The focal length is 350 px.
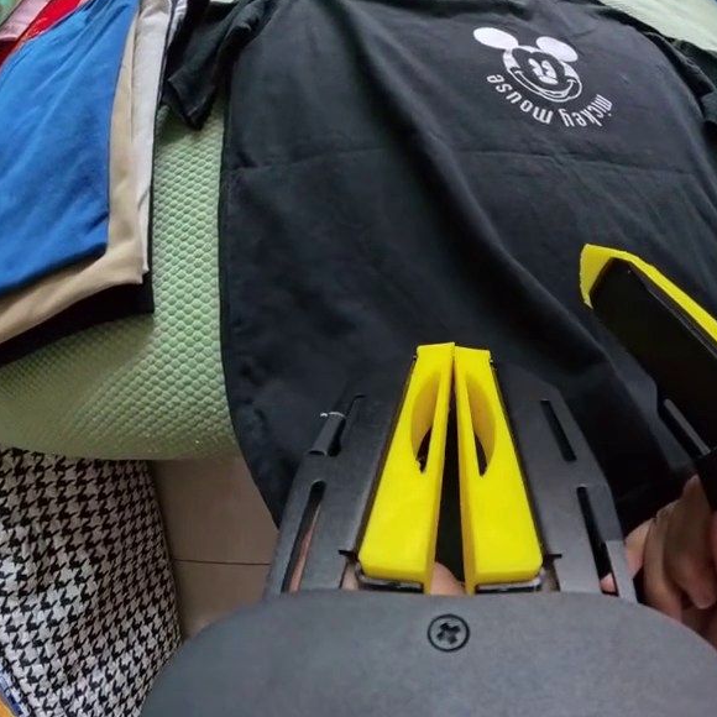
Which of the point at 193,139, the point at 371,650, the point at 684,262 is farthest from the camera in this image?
the point at 193,139

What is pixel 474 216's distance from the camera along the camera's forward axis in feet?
0.66

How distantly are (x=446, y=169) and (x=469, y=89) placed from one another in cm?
10.1

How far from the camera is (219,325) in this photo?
0.23 m

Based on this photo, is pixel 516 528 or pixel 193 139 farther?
pixel 193 139

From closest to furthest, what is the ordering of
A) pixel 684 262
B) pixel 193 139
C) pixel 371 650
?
pixel 371 650, pixel 684 262, pixel 193 139

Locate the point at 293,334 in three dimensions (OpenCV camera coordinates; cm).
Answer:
(-4.0, -1.5, 21.6)

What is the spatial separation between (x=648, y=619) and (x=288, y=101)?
13.16 inches

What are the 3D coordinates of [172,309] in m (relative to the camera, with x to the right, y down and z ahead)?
(-0.129, -0.033, 0.226)

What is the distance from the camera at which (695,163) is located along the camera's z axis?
195 mm

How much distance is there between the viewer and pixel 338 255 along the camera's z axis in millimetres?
216

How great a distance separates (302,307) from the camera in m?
0.22

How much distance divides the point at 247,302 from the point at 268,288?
0.02 meters

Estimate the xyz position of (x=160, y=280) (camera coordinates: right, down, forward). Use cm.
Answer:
(-14.3, -5.4, 22.8)

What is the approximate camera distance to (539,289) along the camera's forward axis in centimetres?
19.0

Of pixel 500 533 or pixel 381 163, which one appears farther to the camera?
pixel 381 163

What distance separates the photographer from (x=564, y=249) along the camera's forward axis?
0.20 metres

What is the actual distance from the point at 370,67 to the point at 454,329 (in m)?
0.23

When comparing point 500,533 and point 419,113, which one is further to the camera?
point 419,113

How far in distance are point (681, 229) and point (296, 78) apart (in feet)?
1.14

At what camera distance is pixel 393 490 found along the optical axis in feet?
0.25

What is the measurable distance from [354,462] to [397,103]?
0.842ft

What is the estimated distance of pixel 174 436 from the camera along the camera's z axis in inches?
9.51
